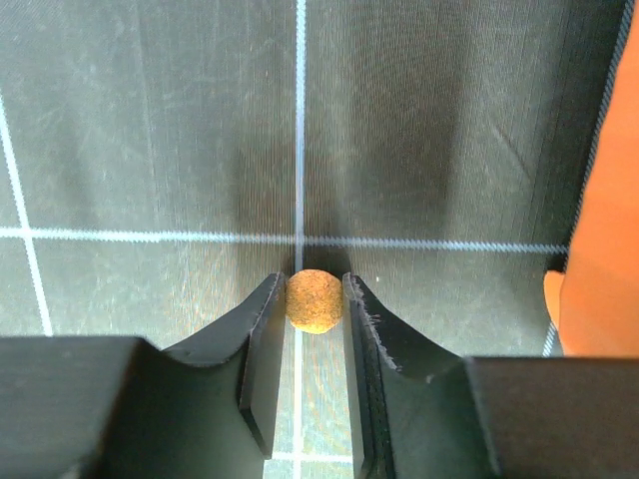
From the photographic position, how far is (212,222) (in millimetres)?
150

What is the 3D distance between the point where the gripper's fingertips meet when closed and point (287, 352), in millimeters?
37

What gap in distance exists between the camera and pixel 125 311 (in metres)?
0.16

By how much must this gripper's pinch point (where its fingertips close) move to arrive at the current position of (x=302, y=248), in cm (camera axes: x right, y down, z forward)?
(-0.5, -1.4, 0.2)

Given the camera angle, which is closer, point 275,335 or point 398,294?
point 275,335

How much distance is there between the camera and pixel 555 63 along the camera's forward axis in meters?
0.13

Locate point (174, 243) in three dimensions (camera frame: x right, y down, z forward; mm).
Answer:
(-58, 2, 153)

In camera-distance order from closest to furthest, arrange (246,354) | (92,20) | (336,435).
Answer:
1. (246,354)
2. (92,20)
3. (336,435)

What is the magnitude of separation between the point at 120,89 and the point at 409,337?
0.416 ft

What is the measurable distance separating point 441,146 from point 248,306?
0.09 metres

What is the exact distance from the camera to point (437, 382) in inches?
1.64

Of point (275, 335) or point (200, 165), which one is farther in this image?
point (200, 165)

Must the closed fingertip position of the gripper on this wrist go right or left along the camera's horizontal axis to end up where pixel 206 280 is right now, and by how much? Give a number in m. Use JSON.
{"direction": "left", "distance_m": 0.043}

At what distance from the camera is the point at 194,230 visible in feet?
0.49

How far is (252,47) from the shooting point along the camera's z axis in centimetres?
13.0

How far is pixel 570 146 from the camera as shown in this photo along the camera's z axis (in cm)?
13.7

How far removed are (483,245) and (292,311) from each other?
0.08 meters

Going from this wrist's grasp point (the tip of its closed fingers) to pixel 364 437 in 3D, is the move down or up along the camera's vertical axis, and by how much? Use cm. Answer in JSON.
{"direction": "down", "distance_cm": 2.2}

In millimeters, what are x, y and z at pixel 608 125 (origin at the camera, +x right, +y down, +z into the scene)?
(78, -31, 105)

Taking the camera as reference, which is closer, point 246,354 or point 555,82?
point 246,354

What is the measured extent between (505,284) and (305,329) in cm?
8.1

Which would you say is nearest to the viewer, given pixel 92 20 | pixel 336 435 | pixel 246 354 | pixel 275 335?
pixel 246 354

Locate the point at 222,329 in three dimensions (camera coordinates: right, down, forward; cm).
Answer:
(-2.3, 2.1, 8.9)

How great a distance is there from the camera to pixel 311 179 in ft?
0.47

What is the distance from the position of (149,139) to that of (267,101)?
0.04 m

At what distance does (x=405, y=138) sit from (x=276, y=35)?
0.183ft

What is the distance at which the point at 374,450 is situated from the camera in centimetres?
7.2
